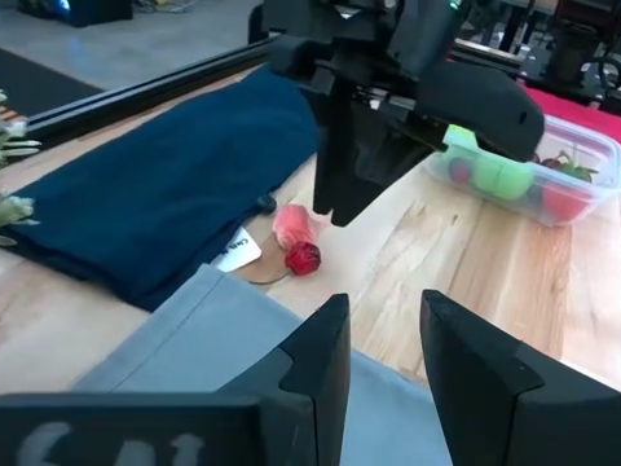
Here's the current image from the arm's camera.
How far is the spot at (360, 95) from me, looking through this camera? The range from the camera to the spot at (360, 95) is 239 mm.
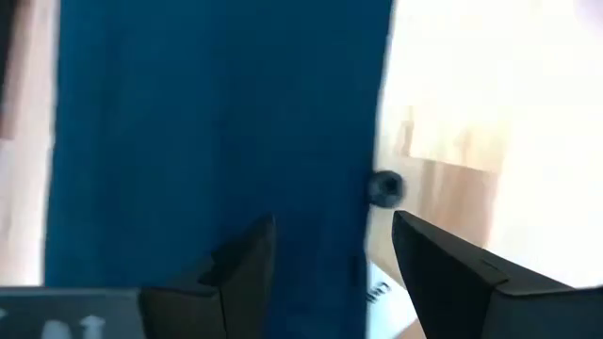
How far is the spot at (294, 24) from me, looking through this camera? The range from the camera to the spot at (294, 24) is 122 mm.
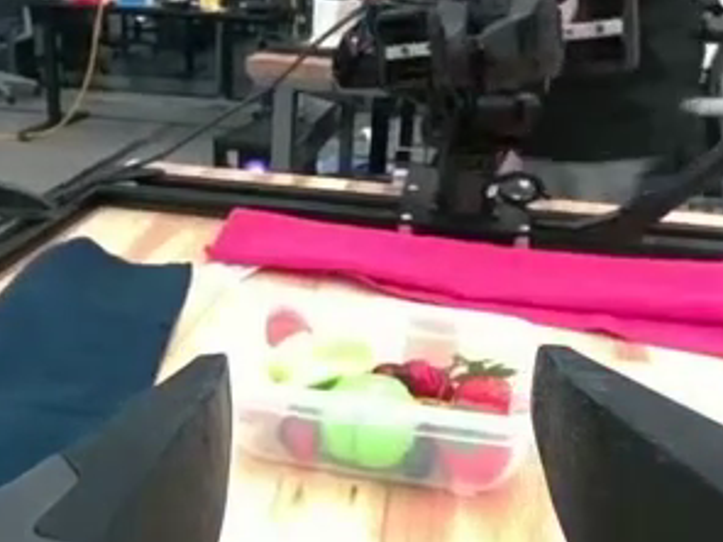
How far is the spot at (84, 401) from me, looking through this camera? The range from the camera to the spot at (84, 401) is 436 mm.
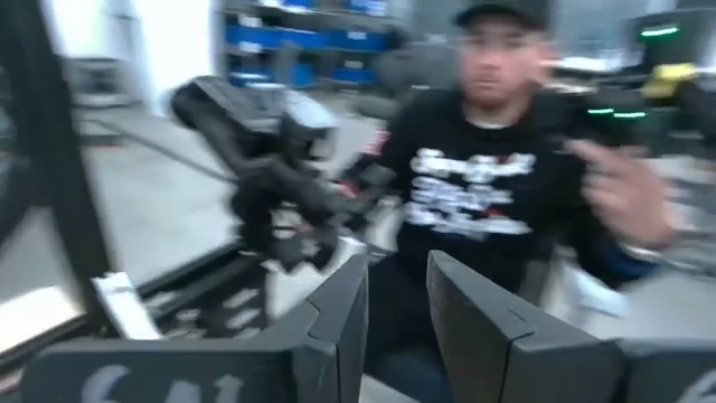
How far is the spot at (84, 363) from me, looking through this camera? The range from the camera to the spot at (84, 363) is 36 mm.
